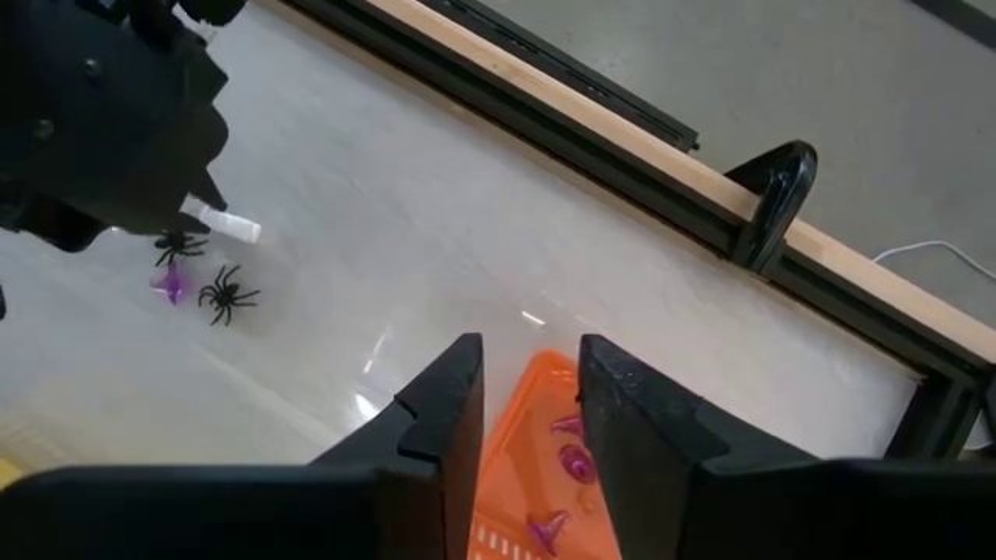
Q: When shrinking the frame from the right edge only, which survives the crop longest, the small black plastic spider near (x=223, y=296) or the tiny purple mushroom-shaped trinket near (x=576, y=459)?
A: the small black plastic spider
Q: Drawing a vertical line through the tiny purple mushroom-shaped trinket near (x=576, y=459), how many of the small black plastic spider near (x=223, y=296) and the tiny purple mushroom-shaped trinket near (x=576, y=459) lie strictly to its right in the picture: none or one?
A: none
